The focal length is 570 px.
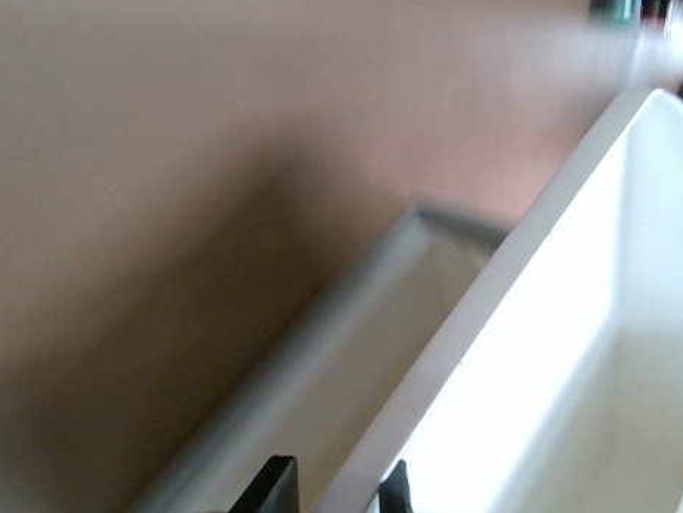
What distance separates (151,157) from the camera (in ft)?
0.79

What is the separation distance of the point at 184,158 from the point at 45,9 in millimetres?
76

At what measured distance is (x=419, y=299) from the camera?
1.166 feet

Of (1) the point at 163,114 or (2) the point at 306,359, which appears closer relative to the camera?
(1) the point at 163,114

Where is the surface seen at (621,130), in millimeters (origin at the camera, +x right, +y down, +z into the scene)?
(100, -45, 199)

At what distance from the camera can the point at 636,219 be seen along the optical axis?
0.828 feet

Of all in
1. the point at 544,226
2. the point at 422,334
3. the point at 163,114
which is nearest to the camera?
the point at 544,226

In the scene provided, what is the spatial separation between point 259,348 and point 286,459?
172mm

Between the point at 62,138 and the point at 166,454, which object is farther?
the point at 166,454

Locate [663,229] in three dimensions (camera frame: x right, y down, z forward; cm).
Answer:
(14.4, -1.2, 24.8)

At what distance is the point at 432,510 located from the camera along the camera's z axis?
0.736ft

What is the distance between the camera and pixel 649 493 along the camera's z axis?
266 millimetres

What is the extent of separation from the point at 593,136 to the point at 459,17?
0.19 meters

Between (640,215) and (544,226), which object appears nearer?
(544,226)

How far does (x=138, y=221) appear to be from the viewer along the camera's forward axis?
246mm

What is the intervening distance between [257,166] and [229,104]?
3.5 centimetres

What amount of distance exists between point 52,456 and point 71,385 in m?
0.03

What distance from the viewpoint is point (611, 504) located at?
0.28m

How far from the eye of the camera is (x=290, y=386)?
0.32 meters

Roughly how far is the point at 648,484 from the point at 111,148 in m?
0.29

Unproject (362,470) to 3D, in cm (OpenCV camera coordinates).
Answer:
(0.5, 5.4, 14.1)

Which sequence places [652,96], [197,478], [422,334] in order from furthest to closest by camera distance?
[422,334], [197,478], [652,96]

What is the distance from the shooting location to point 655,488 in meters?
0.26
